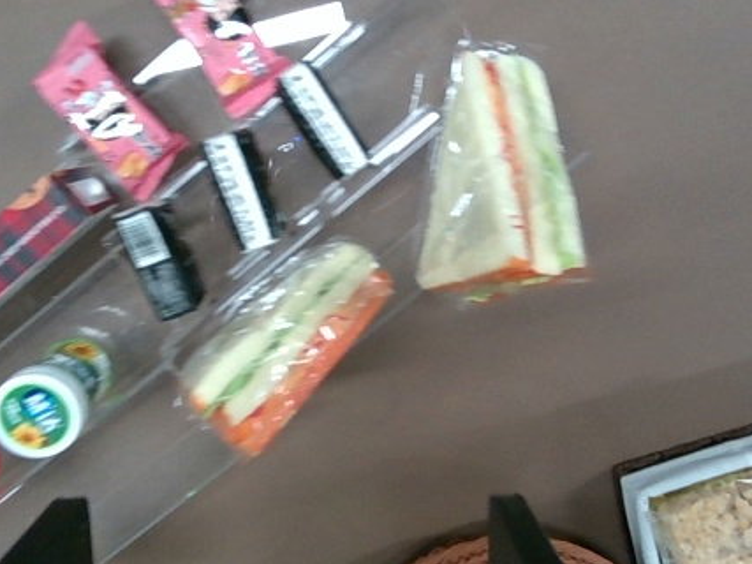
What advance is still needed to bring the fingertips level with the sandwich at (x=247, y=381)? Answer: 18 cm
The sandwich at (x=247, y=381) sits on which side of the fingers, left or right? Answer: left
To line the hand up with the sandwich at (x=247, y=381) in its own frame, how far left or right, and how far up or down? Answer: 4 cm left, 3 cm down
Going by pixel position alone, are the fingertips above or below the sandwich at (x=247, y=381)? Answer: below
